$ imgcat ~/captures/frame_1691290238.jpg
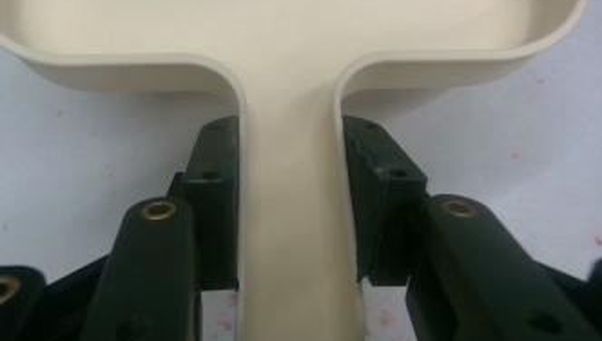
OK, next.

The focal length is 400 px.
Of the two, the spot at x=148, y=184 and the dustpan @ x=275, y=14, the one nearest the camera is the dustpan @ x=275, y=14.
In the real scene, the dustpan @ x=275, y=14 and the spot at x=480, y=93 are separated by 3.9in, point to point.
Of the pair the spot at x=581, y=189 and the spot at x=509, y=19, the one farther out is the spot at x=581, y=189.
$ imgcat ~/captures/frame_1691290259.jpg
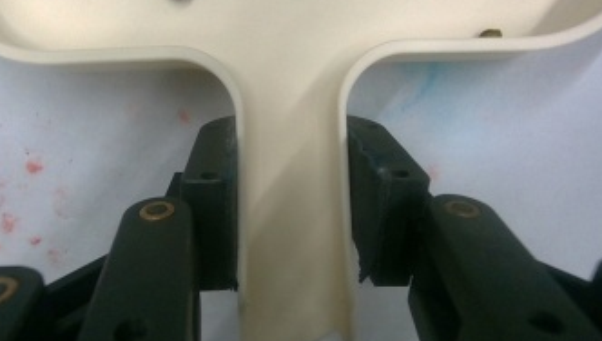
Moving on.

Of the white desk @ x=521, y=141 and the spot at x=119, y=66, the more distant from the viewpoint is the white desk @ x=521, y=141.
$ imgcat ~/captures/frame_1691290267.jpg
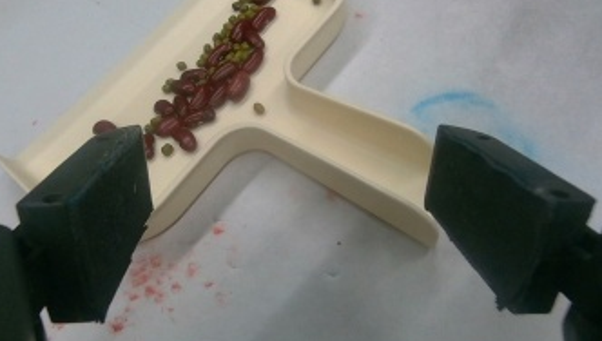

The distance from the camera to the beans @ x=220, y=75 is 7.4in.
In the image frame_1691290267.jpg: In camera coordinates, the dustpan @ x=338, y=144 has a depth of 6.4in.
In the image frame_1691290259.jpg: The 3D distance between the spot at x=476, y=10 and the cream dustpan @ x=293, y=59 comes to 1.9in.
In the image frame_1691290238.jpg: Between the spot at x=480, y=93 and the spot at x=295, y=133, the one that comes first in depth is the spot at x=295, y=133.
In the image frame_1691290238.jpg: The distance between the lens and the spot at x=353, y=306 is 3.7in.
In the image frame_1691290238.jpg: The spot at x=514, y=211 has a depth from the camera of 6.2in.
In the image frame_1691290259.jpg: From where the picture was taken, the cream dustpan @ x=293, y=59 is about 4.0in away.
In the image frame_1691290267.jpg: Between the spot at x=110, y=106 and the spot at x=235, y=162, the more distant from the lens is the spot at x=110, y=106.
